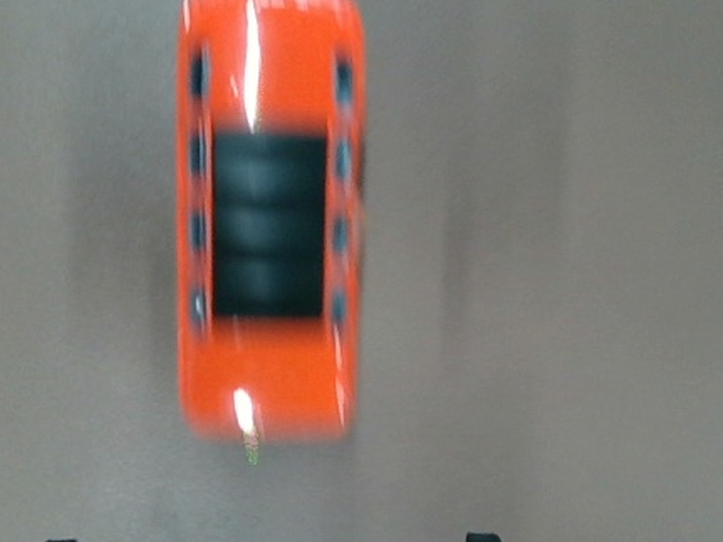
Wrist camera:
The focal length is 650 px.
**Is the spot at pixel (400, 341) more distant from the camera than 100 mm?
(1) Yes
(2) No**
1

**Where along the depth axis is the spot at pixel (327, 307), counting from the camera?
(1) 159 mm
(2) 260 mm**
1

**Is the spot at pixel (463, 373) nearer than 90 mm to the camera or not?
(1) Yes
(2) No**
2

